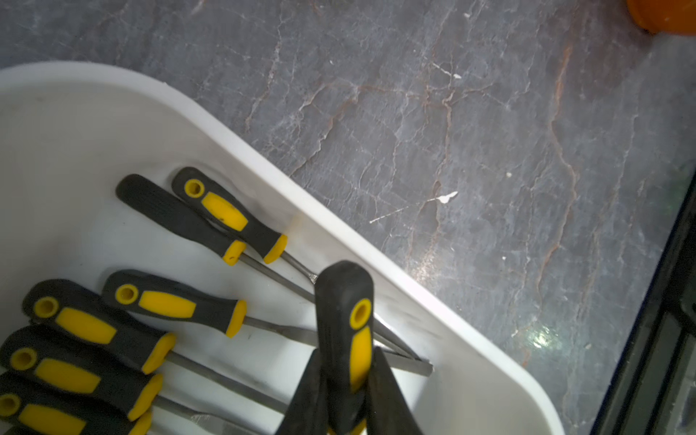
Question: What is the Euclidean distance between the box wall near (339,234) and the point at (347,71)?
Options: 0.063 m | 0.124 m
Answer: 0.124 m

Question: I'd like the distance from the camera to the box wall near (339,234).
Options: 0.047 m | 0.083 m
Answer: 0.083 m

Question: Give the depth of the point at (320,58) relative to the camera.
Options: 0.076 m | 0.158 m
Answer: 0.158 m

